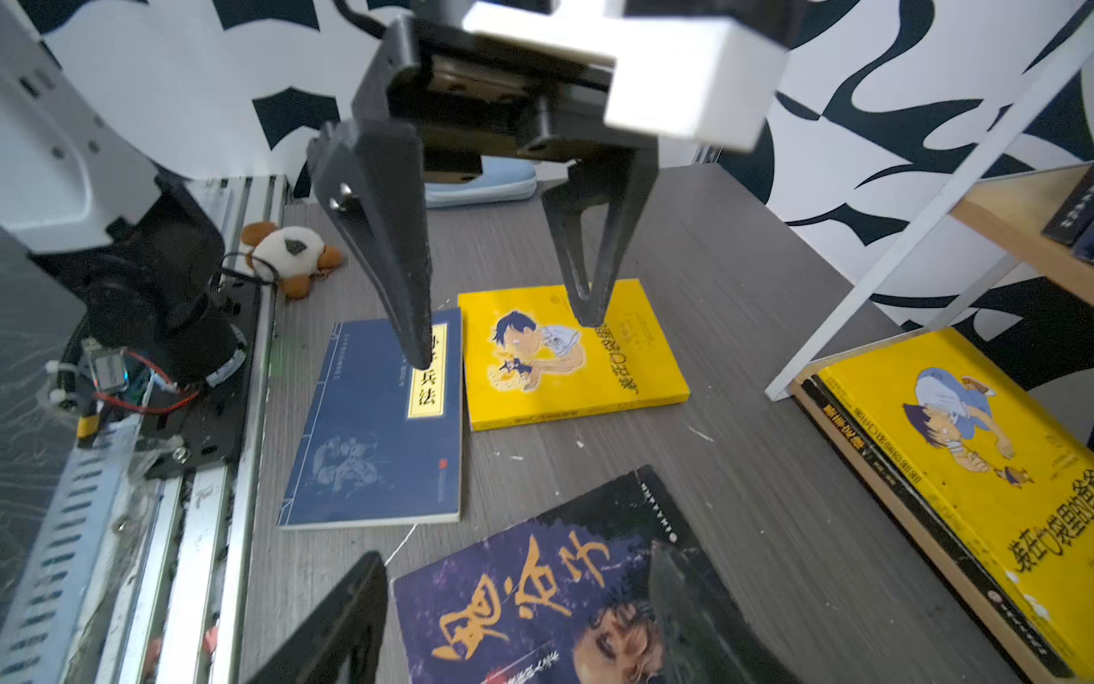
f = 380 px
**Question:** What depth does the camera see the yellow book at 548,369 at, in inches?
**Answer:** 14.6 inches

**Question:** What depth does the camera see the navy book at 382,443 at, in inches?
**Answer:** 12.3 inches

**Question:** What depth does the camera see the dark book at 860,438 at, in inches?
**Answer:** 12.3 inches

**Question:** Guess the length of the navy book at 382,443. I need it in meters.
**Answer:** 0.185 meters

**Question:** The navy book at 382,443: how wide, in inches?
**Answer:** 5.1 inches

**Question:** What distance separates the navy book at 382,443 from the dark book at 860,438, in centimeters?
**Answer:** 39.0 centimeters

